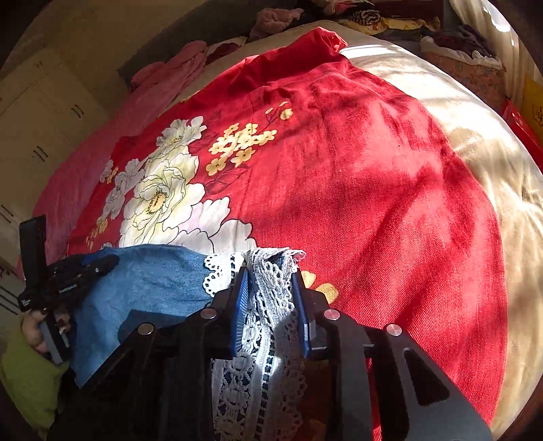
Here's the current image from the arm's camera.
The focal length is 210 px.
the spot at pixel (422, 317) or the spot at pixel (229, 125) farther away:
spot at pixel (229, 125)
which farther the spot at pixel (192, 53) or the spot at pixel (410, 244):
spot at pixel (192, 53)
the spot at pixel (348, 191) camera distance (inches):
5.1
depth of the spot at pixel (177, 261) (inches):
5.8
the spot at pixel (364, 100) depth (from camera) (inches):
6.2
